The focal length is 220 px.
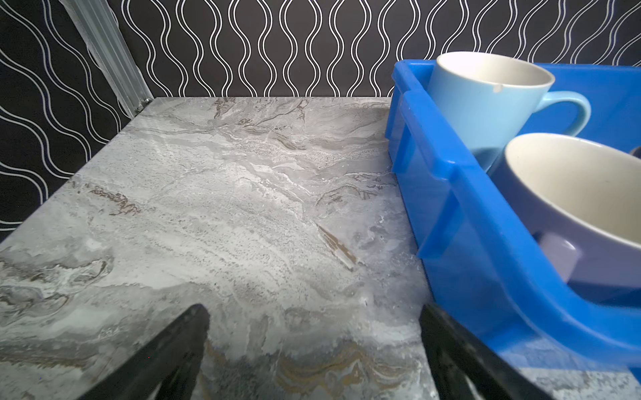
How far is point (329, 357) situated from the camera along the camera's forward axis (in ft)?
0.459

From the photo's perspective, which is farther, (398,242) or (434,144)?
(398,242)

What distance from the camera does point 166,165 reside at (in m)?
0.269

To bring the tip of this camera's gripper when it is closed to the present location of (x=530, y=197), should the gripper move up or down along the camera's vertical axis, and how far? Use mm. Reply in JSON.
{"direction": "up", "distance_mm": 46}

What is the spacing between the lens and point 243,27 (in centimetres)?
37.1

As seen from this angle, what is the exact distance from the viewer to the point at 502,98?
0.158m

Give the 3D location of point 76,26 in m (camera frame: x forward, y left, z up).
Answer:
(0.328, 0.352, 0.222)

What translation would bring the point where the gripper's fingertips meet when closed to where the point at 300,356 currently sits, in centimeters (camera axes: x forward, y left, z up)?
(4.6, 0.9, -4.8)

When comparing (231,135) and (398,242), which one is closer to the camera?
(398,242)

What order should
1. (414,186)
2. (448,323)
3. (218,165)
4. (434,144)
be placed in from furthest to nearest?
1. (218,165)
2. (414,186)
3. (434,144)
4. (448,323)

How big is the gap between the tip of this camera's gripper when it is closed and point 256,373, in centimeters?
7.6

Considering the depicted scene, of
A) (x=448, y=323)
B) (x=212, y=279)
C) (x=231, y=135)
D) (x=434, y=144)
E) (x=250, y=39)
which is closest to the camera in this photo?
(x=448, y=323)

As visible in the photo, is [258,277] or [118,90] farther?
[118,90]

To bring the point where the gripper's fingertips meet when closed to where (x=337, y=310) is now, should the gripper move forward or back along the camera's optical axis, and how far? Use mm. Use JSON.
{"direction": "forward", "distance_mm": 65}

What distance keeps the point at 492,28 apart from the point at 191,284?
559mm

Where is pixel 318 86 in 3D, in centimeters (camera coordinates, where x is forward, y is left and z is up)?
(43.5, -0.7, 18.4)

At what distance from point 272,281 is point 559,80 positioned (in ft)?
1.126

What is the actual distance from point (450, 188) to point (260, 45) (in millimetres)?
390

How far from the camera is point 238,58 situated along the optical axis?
1.311ft

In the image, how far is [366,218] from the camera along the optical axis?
0.215 metres

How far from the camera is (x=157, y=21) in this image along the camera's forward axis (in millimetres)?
362

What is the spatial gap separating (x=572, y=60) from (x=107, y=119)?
84.6 centimetres

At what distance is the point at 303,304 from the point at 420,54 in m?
0.439

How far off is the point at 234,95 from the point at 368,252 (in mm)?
391

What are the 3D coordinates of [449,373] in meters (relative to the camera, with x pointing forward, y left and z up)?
(0.079, -0.047, -0.061)

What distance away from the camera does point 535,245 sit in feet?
0.270

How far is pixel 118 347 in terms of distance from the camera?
143 mm
